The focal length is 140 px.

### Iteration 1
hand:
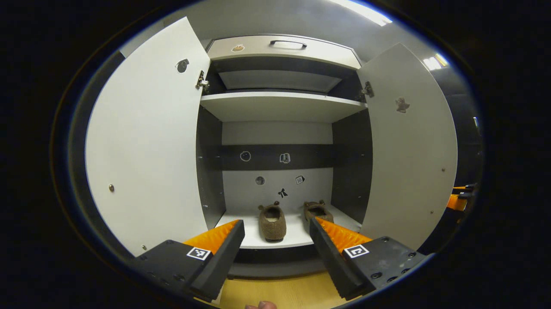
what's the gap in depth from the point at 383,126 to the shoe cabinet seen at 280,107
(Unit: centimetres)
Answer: 13.4 centimeters.
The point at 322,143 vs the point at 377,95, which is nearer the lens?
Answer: The point at 377,95.
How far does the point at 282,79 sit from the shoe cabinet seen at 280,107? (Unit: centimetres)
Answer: 19.7 centimeters.
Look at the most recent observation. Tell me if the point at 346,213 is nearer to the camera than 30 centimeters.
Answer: No.
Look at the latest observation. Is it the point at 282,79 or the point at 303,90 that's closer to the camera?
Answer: The point at 282,79.

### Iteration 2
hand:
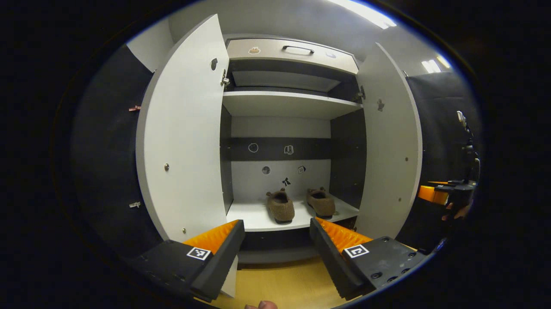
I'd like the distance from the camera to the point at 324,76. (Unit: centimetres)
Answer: 46.5 centimeters.
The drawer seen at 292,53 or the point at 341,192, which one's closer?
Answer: The drawer seen at 292,53.
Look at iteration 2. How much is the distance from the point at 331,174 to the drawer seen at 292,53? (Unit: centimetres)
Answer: 64.9 centimeters.
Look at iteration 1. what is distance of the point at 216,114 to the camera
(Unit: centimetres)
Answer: 43.1 centimeters.
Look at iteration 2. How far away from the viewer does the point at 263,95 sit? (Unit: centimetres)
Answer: 36.9 centimeters.
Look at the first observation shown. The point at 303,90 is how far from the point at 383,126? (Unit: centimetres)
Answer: 44.1 centimeters.
